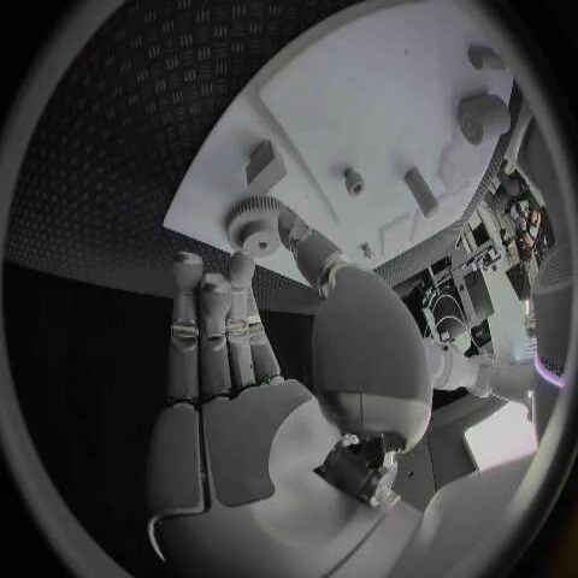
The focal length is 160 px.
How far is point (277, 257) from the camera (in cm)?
21.1
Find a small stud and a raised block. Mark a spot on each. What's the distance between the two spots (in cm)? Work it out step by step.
Small stud: at (352, 181), depth ≈ 9.6 cm
Raised block: at (266, 163), depth ≈ 7.6 cm
Gap in the image plane ≈ 5.6 cm
Depth gap = 9.6 - 7.6 = 2.0 cm
Total distance = √(gap in the image plane² + depth gap²) = √(5.6² + 2.0²) = 5.9 cm
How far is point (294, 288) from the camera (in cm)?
33.9
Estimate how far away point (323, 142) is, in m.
0.082
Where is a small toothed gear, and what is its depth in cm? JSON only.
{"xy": [253, 224], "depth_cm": 12.7}
